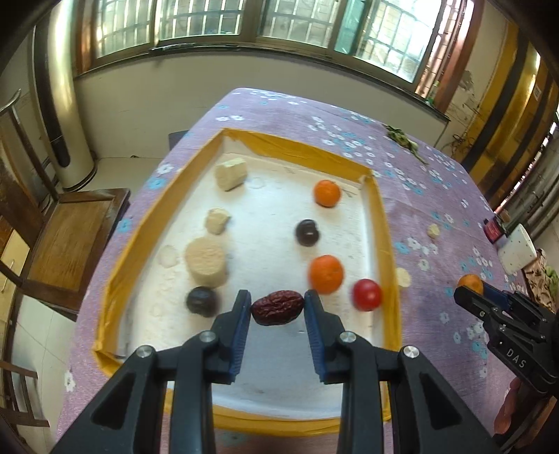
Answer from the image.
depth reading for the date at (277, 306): 11.2 centimeters.
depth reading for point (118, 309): 12.7 centimeters.
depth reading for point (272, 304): 11.3 centimeters.
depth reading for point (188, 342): 7.3 centimeters.
